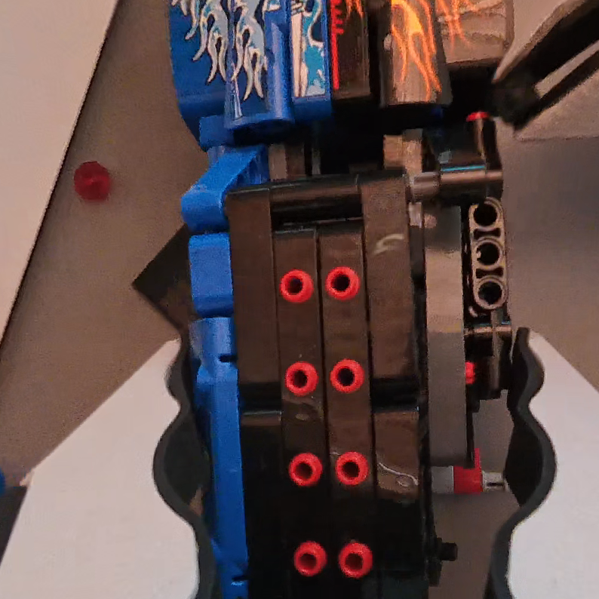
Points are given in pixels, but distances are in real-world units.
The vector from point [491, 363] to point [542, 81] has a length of 2.2 inches.
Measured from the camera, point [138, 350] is 8.0 inches away.
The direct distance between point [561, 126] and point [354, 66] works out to 1.7 inches.
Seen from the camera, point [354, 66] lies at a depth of 5.3 inches.
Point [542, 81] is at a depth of 4.9 inches.
